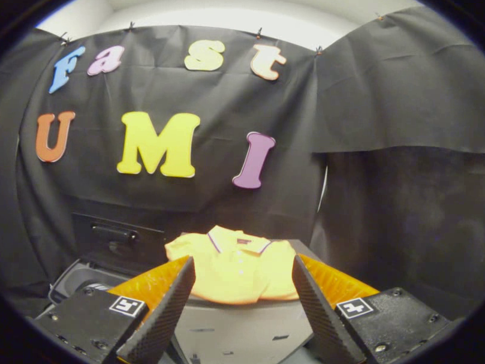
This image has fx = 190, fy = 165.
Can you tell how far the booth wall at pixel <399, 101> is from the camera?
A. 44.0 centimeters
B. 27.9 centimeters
A.
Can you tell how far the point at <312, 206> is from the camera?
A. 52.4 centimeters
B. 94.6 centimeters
B.
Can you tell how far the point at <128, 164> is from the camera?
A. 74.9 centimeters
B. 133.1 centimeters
A.
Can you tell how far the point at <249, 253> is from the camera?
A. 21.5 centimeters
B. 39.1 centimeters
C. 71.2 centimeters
B.
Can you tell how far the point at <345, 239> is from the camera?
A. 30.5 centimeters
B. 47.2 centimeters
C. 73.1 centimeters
C.
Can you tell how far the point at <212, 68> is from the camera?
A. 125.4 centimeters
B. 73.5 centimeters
B.
